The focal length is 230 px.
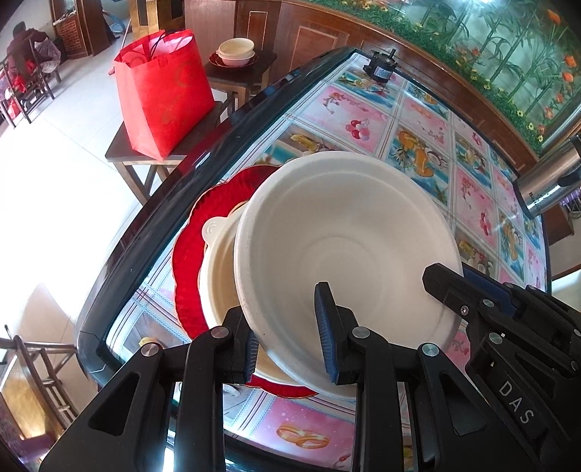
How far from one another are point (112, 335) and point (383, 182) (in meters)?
0.261

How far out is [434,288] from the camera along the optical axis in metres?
0.114

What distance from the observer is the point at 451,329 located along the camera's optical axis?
101 mm

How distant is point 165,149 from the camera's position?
1.686 ft

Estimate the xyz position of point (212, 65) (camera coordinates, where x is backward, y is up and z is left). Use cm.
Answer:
(-73.3, 70.4, 32.3)

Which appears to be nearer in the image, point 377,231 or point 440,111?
point 377,231

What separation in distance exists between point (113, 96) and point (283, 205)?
6.904 ft

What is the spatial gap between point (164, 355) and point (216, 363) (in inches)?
0.79

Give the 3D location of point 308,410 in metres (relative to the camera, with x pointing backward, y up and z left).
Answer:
(-0.171, -0.161, -0.017)

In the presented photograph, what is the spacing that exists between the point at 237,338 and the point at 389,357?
0.053 metres

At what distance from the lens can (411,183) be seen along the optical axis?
0.132m

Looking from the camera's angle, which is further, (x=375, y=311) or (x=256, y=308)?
(x=375, y=311)

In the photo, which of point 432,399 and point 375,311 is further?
point 375,311

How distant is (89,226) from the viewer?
0.857m

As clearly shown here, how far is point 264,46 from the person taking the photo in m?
1.051

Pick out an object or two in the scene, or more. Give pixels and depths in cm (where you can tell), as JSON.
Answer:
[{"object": "table", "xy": [367, 111], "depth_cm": 35.0}, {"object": "cream ribbed bowl", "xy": [217, 273], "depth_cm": 14.6}, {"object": "white bowl", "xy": [348, 244], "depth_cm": 15.1}, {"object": "steel flask", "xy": [552, 183]}, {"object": "red bag", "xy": [163, 92], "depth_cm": 37.7}, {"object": "red scalloped plate", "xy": [185, 273], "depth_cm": 16.1}]

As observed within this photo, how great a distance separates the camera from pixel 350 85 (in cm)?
37.9

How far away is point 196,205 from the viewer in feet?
0.599
